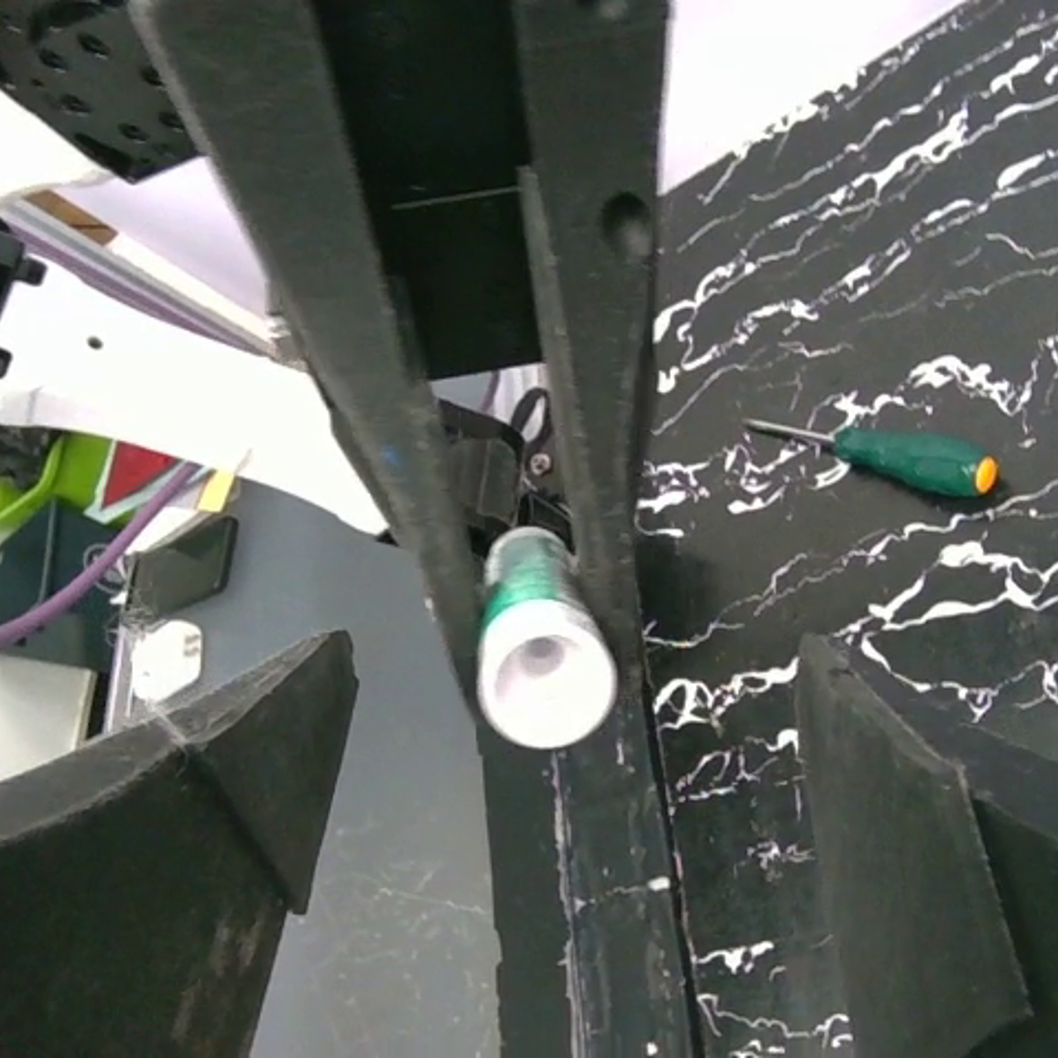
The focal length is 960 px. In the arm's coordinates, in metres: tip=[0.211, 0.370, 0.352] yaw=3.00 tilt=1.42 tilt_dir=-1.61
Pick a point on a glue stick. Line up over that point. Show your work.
Glue stick: at (549, 671)
Going straight down, the gripper lands at: (568, 651)
Gap right in the image ≈ 0.000 m
Gap up in the image ≈ -0.004 m
Image right, in the arm's axes = (cos(yaw), sin(yaw)) = (cos(3.00), sin(3.00)) = (-0.990, 0.141)
Image up, in the arm's axes = (-sin(yaw), cos(yaw)) = (-0.141, -0.990)
Move = gap right · image right + gap up · image up = 0.000 · (-0.990, 0.141) + (-0.004) · (-0.141, -0.990) = (0.001, 0.004) m
Goal = tip + move = (0.211, 0.370) + (0.001, 0.004) = (0.212, 0.374) m
Length of the move = √(0.001² + 0.004²) = 0.004 m
Lined up already (within 0.02 m)? 0.004 < 0.02, so yes
